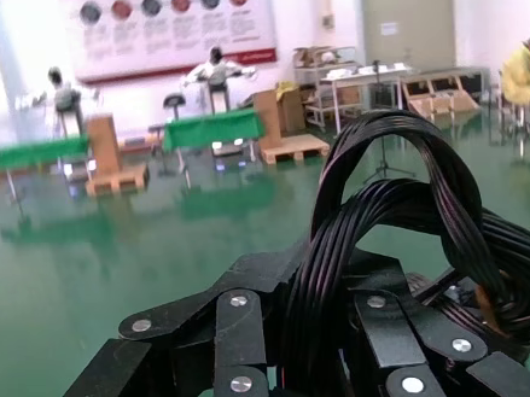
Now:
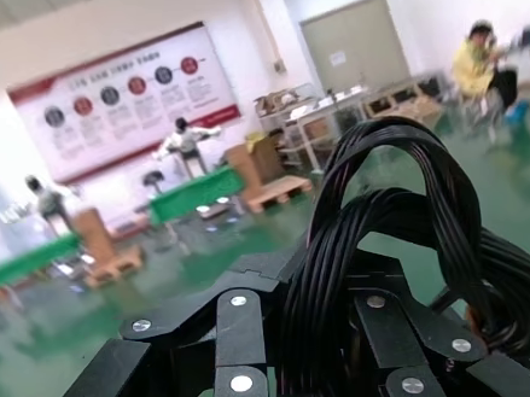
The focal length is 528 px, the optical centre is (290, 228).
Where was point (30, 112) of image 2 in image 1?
[68, 2]
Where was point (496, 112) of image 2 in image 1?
out of view
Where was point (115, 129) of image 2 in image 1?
[148, 42]
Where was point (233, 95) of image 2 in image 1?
[275, 39]
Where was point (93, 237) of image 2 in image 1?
[102, 145]
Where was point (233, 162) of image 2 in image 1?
[258, 107]
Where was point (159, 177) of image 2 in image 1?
[181, 102]
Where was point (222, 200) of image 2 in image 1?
[238, 142]
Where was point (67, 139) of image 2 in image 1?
[97, 38]
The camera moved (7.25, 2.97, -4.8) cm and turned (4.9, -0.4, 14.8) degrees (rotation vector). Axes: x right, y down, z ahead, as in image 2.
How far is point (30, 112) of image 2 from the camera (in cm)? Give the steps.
Match in image 1: (68, 2)
Lens distortion: small
With the camera's turn undone = (68, 2) rotated by (-4.9, 0.4, -14.8) degrees = (35, 115)
Shift in x = 35 - 30 = 5 px, too small to triangulate
Estimated depth ≈ 736.9 cm
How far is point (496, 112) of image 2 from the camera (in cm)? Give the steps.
Match in image 1: out of view, so can't triangulate
Estimated depth ≈ 618.4 cm
